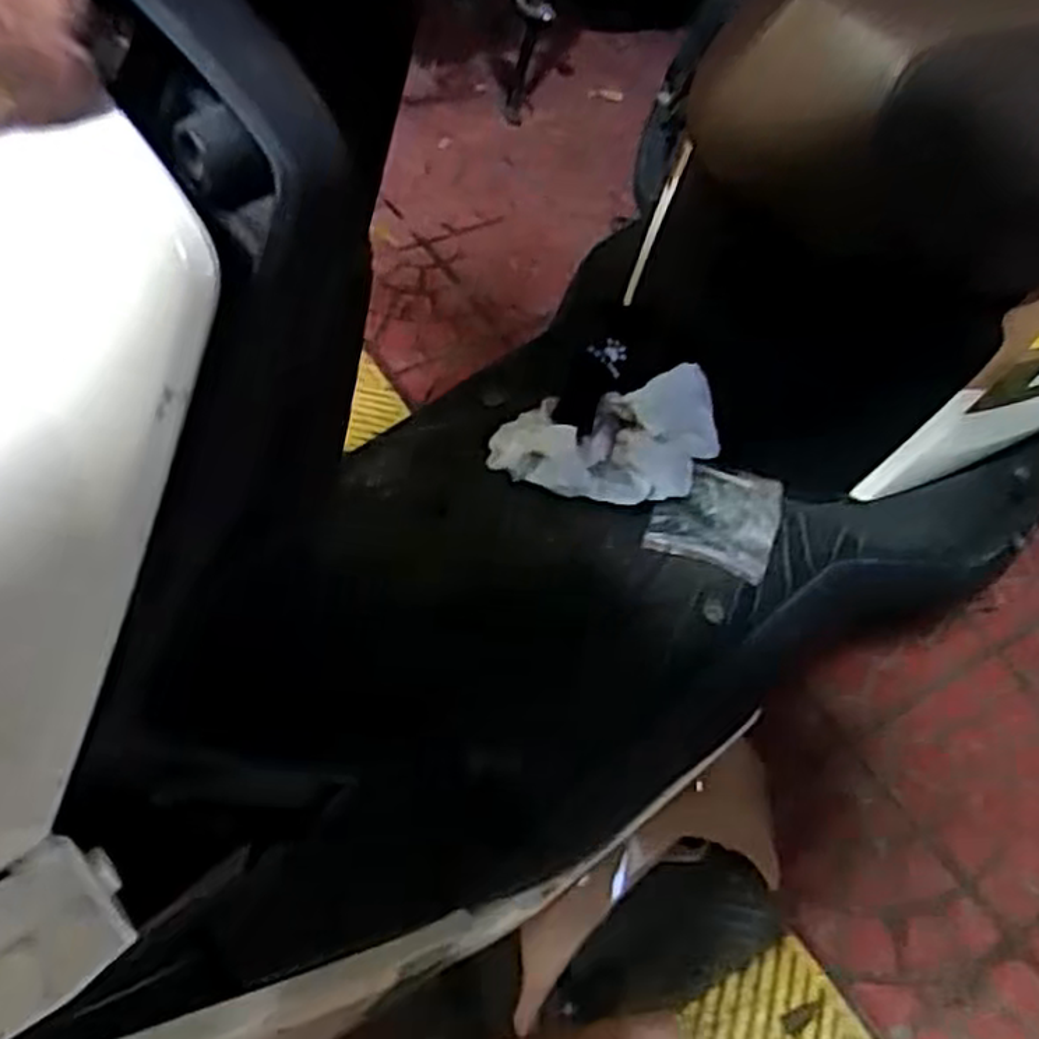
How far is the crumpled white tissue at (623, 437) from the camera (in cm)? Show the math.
Edge pixels: (486, 466), (712, 408)
True size ≈ 18.8 cm
Size in pixels = sqrt((712 - 486)^2 + (466 - 408)^2) = 233 px
Focal length ≈ 980 px
Depth = focal length * true size / size in pixels = 980 * 18.8 / 233 = 79.1 cm
